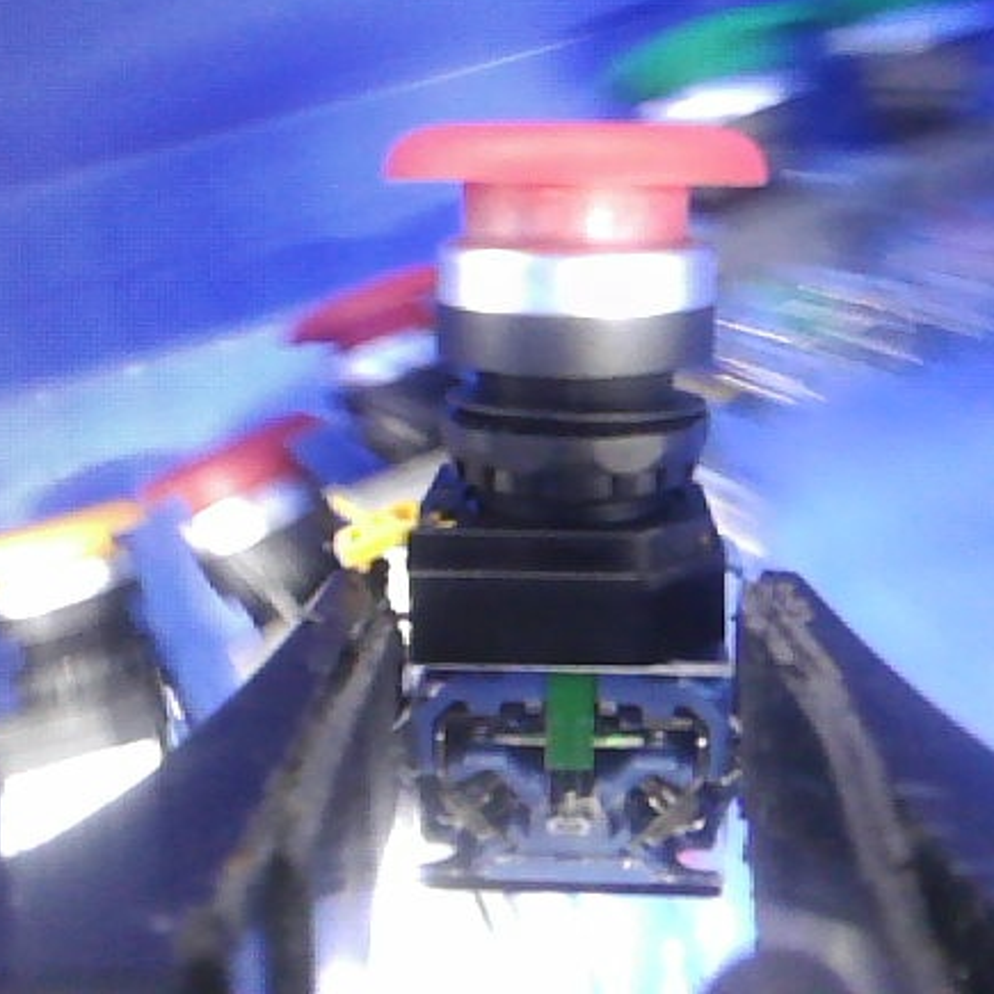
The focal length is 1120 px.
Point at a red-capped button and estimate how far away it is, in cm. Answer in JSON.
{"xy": [391, 302], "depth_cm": 23.7}
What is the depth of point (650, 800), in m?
0.110
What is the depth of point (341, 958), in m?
0.087
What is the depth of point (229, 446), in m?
0.235
